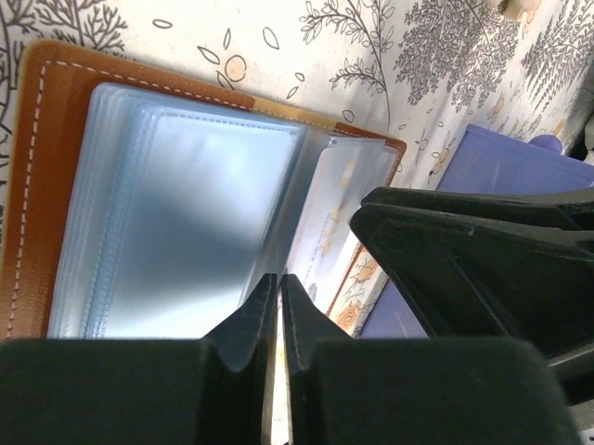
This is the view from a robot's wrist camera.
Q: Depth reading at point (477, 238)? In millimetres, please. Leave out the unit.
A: 141
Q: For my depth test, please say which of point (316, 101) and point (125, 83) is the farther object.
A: point (316, 101)
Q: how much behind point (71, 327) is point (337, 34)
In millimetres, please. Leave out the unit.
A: 28
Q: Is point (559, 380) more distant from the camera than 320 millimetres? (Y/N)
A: N
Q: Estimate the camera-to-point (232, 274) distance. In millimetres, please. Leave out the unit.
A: 139
